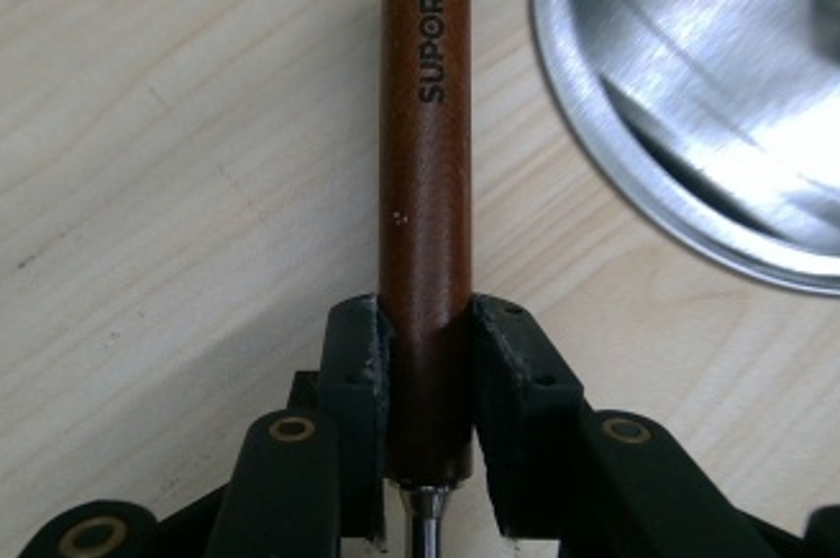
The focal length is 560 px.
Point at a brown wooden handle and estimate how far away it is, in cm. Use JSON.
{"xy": [408, 193], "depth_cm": 9.3}
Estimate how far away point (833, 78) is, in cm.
13.6
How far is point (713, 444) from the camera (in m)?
0.126
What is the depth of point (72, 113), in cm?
12.7
